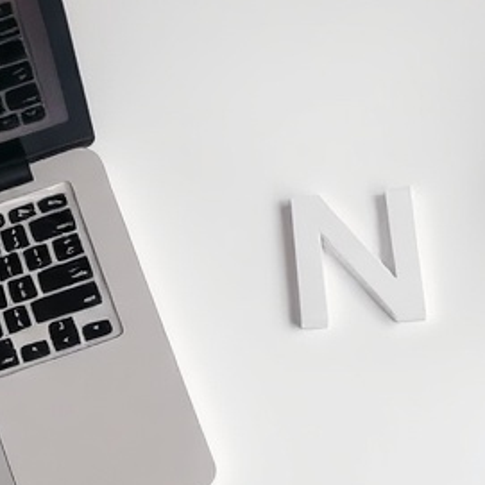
From where this photo was taken, how far away is the white letter n? (in cm) Format: JSON
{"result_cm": 77.4}

From the camera, how far is the spot at (x=351, y=158)? (in cm) Format: JSON
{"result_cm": 78.9}

What's the depth to the spot at (x=256, y=219)? (in cm) Format: JSON
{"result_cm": 78.3}

Work out how far the spot at (x=369, y=226) is from the camera's viewpoint. (in cm) Format: JSON
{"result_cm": 78.6}

need distance the white letter n at (x=355, y=256) to the spot at (x=244, y=466)
(in cm) Format: JSON
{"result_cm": 9.3}

What's the camera's distance to the spot at (x=244, y=466)? (in cm) Format: JSON
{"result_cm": 76.1}

What's the length of the vector from the spot at (x=369, y=226) to the spot at (x=256, y=219)? (in cm) Format: JSON
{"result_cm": 4.5}

